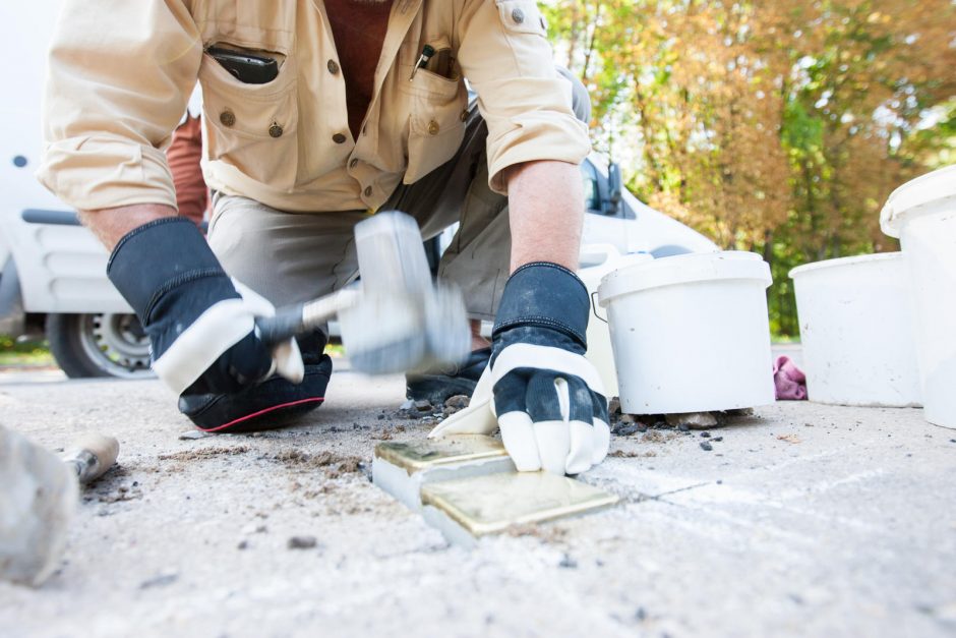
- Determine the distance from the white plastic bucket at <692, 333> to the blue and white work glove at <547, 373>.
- I get 20.4 cm.
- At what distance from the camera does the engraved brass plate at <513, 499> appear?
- 49.8 cm.
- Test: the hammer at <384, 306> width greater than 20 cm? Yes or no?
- no
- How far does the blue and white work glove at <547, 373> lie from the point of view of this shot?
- The blue and white work glove at <547, 373> sits about 61.5 cm away.
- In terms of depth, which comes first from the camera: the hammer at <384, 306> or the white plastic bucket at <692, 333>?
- It looks like the hammer is nearer.
